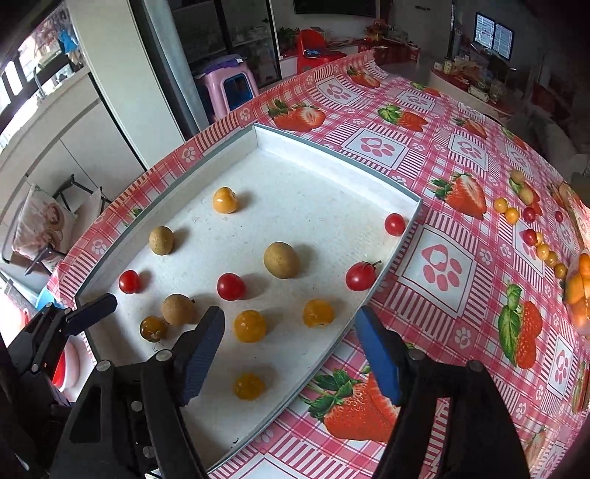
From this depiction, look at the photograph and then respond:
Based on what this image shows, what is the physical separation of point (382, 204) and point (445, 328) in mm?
130

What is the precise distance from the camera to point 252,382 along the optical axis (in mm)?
131

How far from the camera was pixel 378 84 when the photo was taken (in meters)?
0.376

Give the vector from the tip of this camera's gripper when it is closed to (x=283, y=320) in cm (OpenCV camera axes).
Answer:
(-0.6, 1.5, 3.6)

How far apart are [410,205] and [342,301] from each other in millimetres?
107

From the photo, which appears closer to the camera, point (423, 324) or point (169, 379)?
point (169, 379)

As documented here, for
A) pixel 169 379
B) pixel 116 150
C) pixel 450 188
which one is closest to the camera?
pixel 169 379

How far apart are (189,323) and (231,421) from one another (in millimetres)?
87

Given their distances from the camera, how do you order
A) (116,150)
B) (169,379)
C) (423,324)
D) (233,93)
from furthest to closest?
(233,93) > (116,150) > (423,324) > (169,379)

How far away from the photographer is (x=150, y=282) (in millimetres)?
190

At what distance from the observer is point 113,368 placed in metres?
0.065

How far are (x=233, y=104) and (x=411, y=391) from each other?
1.510 m

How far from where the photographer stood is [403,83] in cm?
38.2

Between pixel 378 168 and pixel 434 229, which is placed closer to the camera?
pixel 434 229

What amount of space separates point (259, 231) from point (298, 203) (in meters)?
0.047

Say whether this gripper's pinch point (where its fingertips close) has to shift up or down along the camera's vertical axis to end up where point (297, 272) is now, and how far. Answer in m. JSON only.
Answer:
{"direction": "up", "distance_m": 0.020}

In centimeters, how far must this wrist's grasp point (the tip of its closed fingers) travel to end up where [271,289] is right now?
5.1

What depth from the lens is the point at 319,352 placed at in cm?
15.2

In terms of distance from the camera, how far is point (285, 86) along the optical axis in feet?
0.909

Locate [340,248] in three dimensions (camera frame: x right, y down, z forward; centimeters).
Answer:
(4.4, -0.3, 19.0)

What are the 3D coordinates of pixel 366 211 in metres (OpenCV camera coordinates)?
(0.074, -0.038, 0.206)

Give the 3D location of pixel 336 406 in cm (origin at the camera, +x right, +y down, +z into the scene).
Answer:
(3.4, 11.1, 13.3)

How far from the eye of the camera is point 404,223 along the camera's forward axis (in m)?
0.181

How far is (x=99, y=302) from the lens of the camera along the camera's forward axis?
13.4cm

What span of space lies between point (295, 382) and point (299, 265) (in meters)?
0.088

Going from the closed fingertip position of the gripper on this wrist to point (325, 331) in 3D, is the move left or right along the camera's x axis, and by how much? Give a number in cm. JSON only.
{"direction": "right", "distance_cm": 2.6}

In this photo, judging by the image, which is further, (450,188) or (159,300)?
(450,188)
